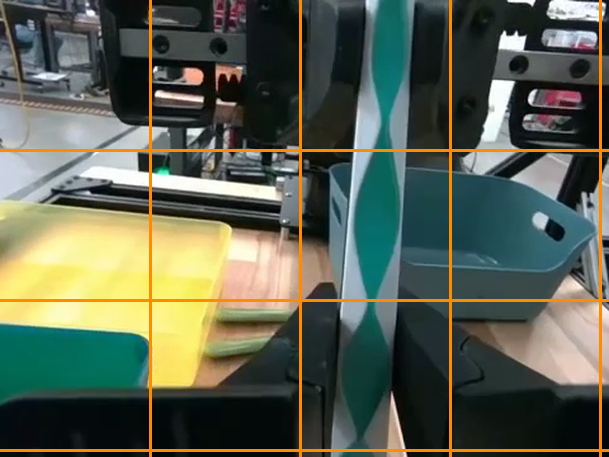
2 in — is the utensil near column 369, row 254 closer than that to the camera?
no

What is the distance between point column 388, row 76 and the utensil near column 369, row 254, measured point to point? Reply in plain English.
The straight-line distance between point column 388, row 76 and the utensil near column 369, row 254 is 1.4 in.

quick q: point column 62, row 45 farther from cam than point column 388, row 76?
yes

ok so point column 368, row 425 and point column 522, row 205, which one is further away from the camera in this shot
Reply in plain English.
Given point column 368, row 425 and point column 522, row 205, the farther one from the lens is point column 522, row 205.

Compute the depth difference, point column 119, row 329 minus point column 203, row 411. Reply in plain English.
The difference in camera distance, point column 119, row 329 minus point column 203, row 411, is 13.6 in.

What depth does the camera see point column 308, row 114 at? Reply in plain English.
The camera depth at point column 308, row 114 is 4.0 in.

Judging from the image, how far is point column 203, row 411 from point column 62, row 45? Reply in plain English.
The direct distance between point column 203, row 411 and point column 62, row 45 works out to 240.8 in.

